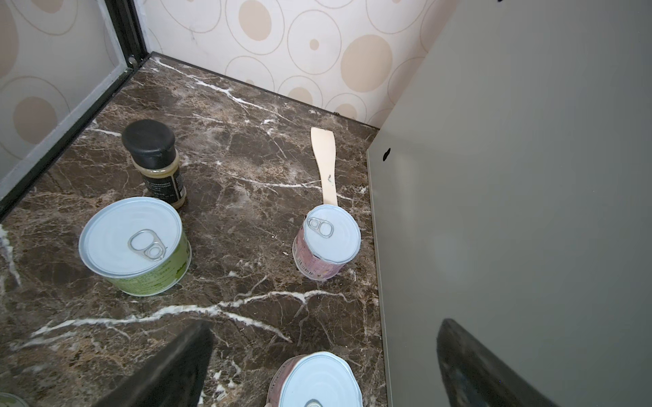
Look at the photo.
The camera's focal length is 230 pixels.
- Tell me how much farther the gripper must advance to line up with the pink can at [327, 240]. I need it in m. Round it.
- 0.16 m
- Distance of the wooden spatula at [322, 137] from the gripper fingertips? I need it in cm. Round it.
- 40 cm
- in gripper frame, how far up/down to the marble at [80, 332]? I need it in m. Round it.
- down: 0.10 m
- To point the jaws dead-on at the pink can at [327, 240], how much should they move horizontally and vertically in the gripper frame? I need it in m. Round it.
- right: 0.01 m, down: 0.07 m
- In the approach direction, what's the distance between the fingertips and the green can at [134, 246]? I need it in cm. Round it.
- 11 cm
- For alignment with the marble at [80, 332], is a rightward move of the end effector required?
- no
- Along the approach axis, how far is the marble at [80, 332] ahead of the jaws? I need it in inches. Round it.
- 3 in
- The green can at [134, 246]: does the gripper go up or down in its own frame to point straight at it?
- down
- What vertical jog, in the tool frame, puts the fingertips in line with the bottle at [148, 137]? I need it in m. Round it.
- up: 0.04 m
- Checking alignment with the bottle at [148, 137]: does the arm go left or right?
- left
